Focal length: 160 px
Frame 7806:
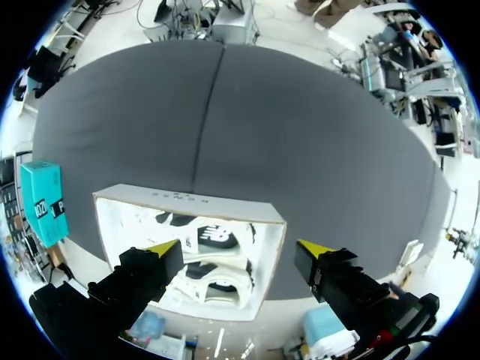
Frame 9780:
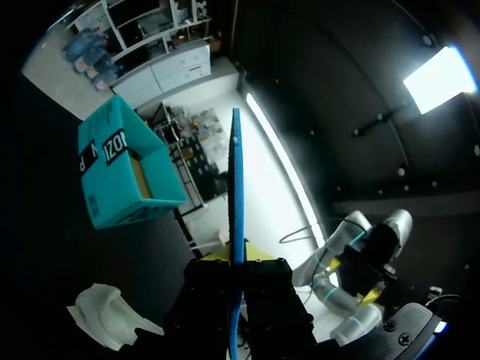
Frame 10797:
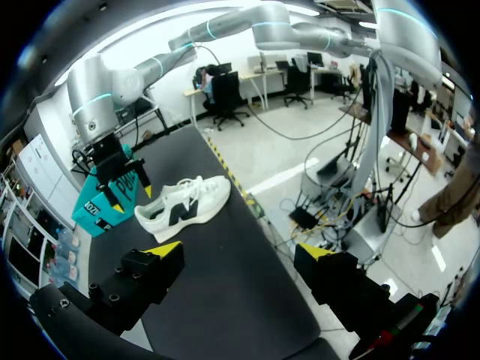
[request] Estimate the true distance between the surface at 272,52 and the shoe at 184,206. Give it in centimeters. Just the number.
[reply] 388.7
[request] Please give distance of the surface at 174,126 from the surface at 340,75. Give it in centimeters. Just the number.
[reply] 444.8
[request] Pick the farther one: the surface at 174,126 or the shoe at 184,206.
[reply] surface at 174,126
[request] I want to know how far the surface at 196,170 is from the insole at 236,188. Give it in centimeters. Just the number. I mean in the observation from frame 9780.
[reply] 280.2
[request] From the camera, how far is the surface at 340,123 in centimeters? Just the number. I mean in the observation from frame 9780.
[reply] 216.1
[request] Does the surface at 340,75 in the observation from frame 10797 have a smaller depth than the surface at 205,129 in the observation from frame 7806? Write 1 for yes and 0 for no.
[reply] 0
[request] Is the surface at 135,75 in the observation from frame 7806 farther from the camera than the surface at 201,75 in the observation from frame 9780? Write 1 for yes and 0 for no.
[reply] 0
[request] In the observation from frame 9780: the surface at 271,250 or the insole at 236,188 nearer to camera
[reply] insole at 236,188
